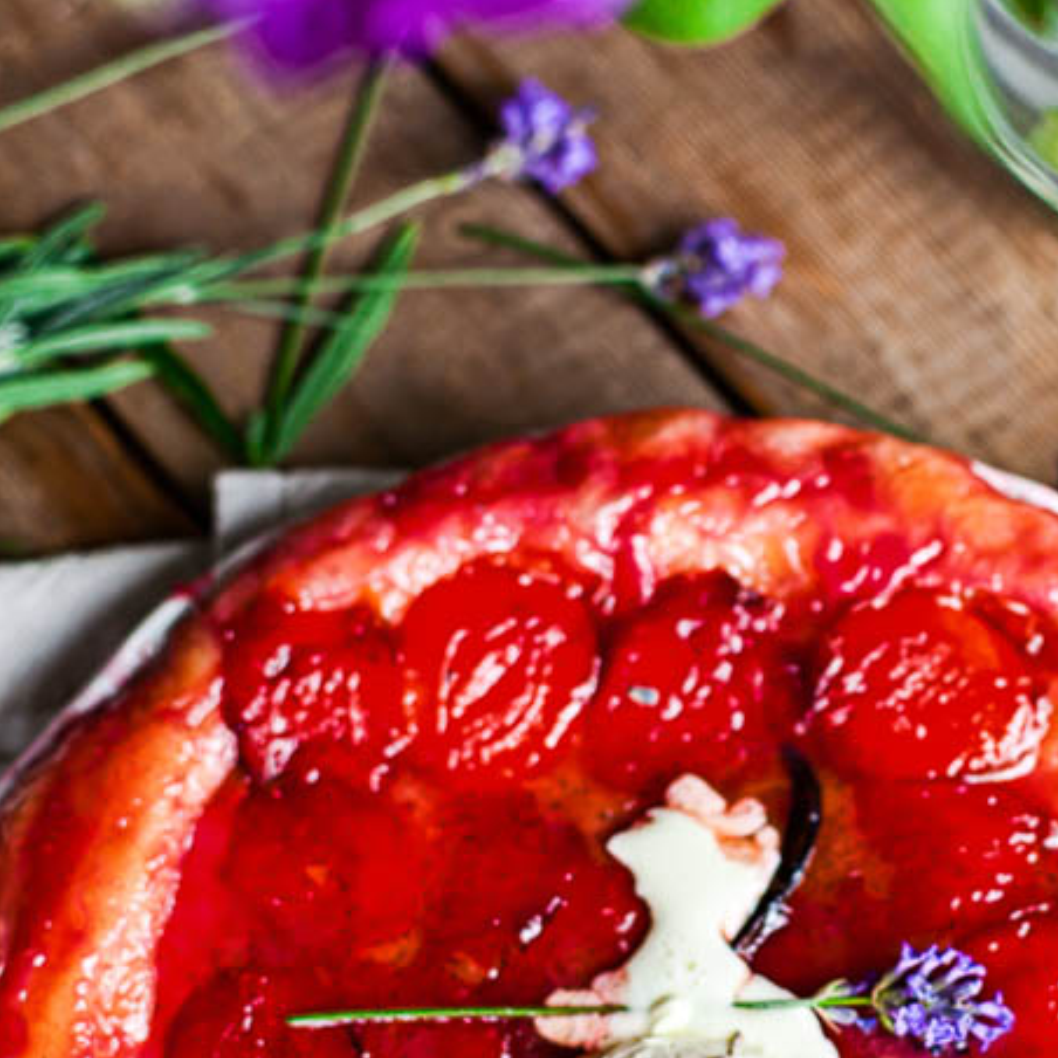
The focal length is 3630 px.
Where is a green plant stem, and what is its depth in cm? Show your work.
Location: (321, 242)
Edge pixels: (260, 434), (378, 57)
Span in the image = sqrt((378 - 260)^2 + (434 - 57)^2) = 395 px
Actual span ≈ 8.0 cm
Depth = focal length * actual span / span in the image = 3630 * 8.0 / 395 = 73.5 cm
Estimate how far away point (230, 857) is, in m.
0.642
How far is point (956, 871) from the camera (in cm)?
64.2
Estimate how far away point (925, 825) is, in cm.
64.5
